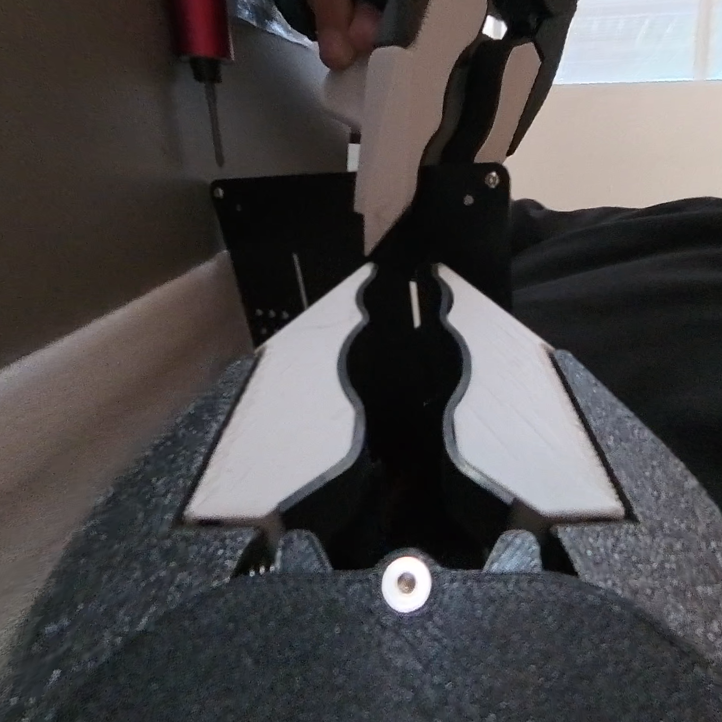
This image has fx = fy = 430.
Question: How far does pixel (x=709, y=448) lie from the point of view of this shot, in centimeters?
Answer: 20.6

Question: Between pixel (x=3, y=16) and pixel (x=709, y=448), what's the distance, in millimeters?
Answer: 315

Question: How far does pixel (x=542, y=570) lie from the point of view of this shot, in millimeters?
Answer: 64

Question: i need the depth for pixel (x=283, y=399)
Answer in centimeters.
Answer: 8.6

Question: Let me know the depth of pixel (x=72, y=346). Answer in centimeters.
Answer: 14.1

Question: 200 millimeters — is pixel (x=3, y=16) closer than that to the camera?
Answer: yes

